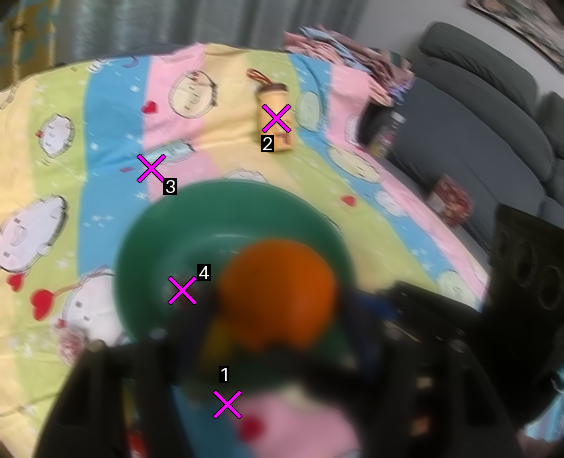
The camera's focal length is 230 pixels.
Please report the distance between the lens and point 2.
41.3 cm
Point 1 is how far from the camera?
15.9 cm
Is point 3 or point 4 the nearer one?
Point 4
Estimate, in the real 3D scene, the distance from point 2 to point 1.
45.1 cm
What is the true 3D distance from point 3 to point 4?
25.3 cm
